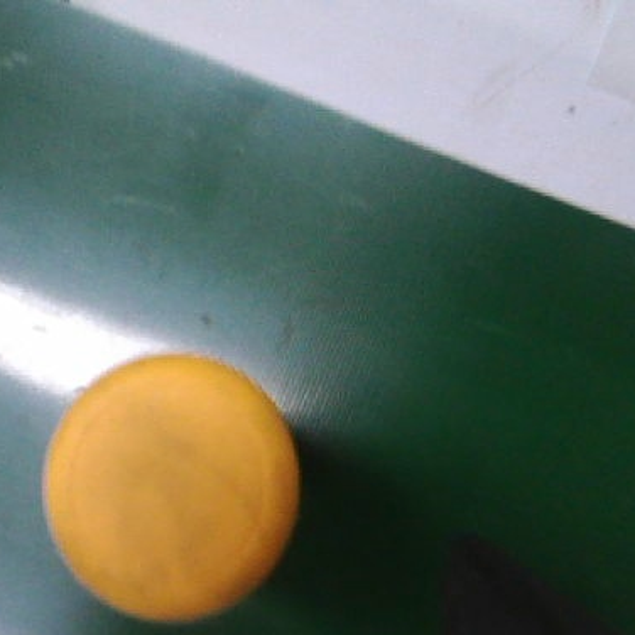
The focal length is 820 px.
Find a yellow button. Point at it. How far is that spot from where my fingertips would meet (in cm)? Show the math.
Where the fingertips would meet: pixel (218, 612), depth ≈ 11.7 cm
Yellow button: pixel (171, 460), depth ≈ 12.0 cm
Ahead = object depth − fingertip depth = 12.0 − 11.7 = 0.3 cm
Right of the fingertips ≈ -0.7 cm
Down from the fingertips ≈ -2.1 cm
Total distance = √(ahead² + right² + down²) = √(0.3² + (-0.7)² + (-2.1)²) = 2.2 cm
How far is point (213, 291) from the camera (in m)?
0.192
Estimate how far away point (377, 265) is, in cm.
19.0
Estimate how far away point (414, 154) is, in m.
0.190
